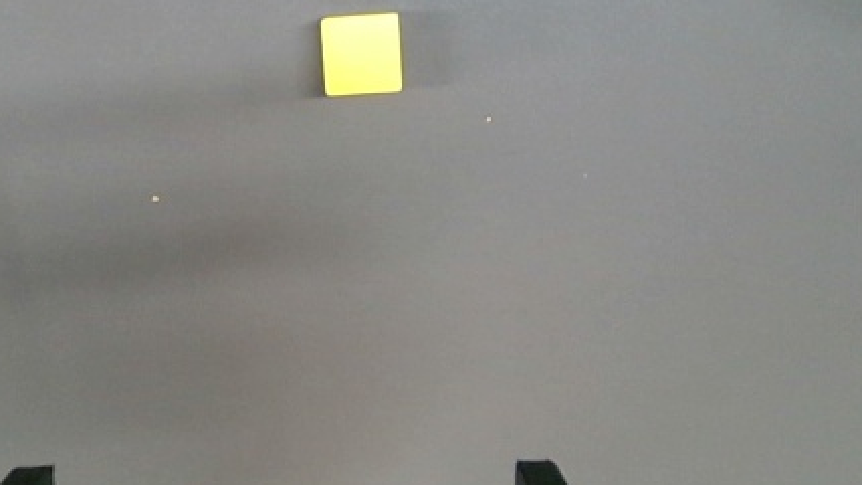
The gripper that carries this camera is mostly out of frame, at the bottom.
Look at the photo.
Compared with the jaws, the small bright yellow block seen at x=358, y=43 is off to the right.
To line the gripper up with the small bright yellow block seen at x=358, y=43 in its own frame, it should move 2.7 cm to the right and 11.5 cm up.
